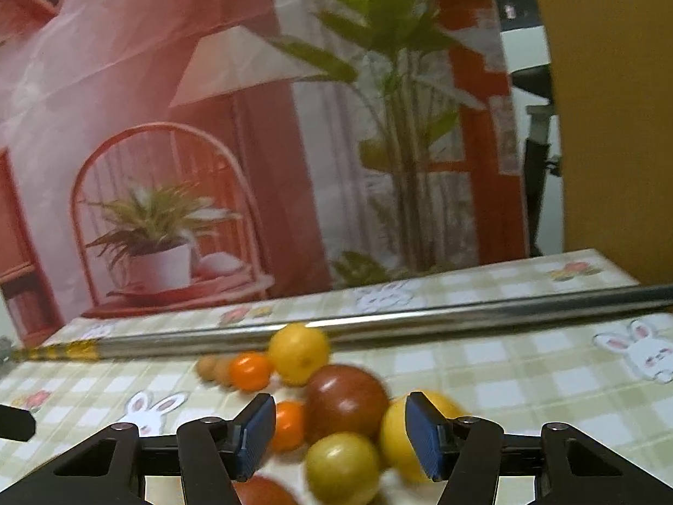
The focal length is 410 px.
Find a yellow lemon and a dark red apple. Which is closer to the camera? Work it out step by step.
Yellow lemon: pixel (299, 352), depth ≈ 36.4 cm
Dark red apple: pixel (345, 402), depth ≈ 26.7 cm
Compare the depths: 26.7 < 36.4
Closer to the camera: dark red apple
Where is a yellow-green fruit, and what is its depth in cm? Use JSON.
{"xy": [342, 470], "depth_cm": 22.6}
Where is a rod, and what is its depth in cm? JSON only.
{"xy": [414, 318], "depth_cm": 42.5}
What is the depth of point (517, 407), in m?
0.30
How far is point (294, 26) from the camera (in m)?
0.62
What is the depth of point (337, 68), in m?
0.66
